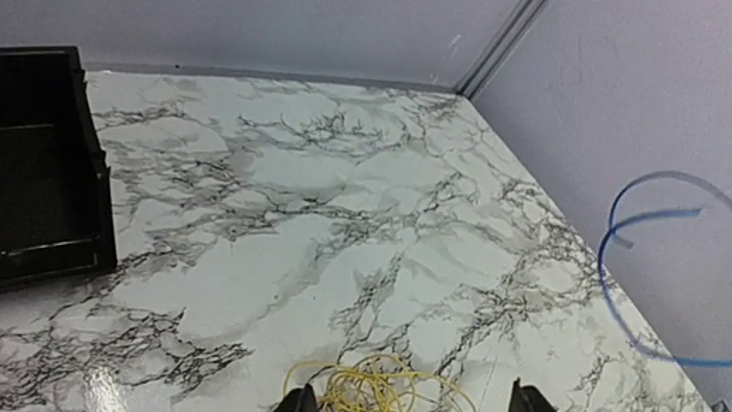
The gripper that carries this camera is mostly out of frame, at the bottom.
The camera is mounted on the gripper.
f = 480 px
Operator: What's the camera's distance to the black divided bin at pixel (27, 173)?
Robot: Around 29.5 cm.
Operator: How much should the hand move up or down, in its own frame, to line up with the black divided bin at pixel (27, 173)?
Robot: 4.4 cm down.
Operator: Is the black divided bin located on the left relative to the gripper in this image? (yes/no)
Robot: Yes.
